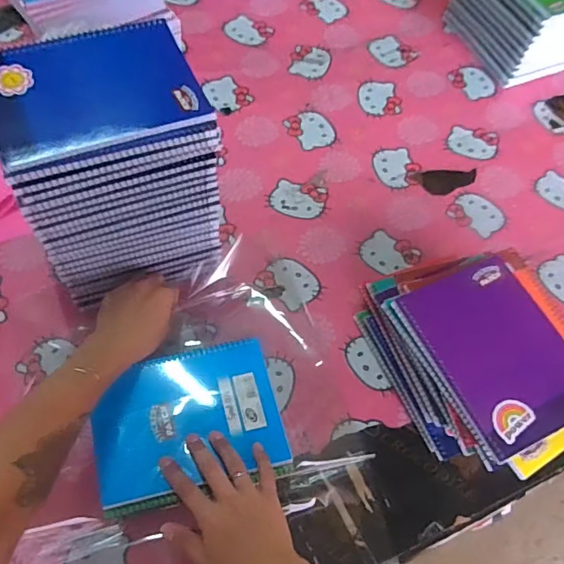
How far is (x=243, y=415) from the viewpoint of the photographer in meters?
0.530

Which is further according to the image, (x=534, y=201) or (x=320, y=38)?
(x=320, y=38)

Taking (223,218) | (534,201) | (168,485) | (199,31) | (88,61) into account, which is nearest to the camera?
(168,485)

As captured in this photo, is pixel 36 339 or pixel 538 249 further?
pixel 538 249

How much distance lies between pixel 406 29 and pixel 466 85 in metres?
0.172

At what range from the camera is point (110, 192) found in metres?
0.511

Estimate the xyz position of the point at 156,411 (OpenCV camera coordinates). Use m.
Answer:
(-0.138, 0.143, 0.527)

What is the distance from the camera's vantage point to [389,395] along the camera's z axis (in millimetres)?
628

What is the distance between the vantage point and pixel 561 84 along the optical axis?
0.979m

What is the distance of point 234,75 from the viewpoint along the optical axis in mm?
914

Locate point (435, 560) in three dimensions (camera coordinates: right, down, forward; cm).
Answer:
(44.5, 81.0, 136.2)

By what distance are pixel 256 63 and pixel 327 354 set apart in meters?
0.570

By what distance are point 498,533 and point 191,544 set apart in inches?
50.76

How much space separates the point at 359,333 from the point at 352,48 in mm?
579

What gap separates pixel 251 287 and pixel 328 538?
337mm

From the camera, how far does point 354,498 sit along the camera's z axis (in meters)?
0.558

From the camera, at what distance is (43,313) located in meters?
0.638

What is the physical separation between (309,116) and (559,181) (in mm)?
424

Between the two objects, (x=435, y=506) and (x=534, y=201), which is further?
(x=534, y=201)

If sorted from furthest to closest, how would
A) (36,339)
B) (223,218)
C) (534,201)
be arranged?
1. (534,201)
2. (223,218)
3. (36,339)

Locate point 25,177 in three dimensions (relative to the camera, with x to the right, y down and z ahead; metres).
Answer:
(-0.232, -0.092, 0.453)

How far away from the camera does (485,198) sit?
81.9cm

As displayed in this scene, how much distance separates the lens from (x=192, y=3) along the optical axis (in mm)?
1018
